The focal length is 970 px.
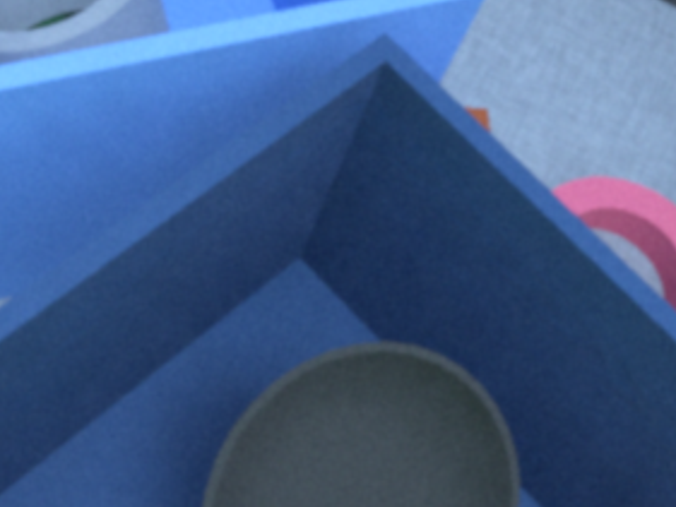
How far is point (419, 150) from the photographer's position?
15.38 inches

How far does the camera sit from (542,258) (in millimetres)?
375

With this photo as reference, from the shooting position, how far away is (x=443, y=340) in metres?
0.461

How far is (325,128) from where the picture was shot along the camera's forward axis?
0.382m
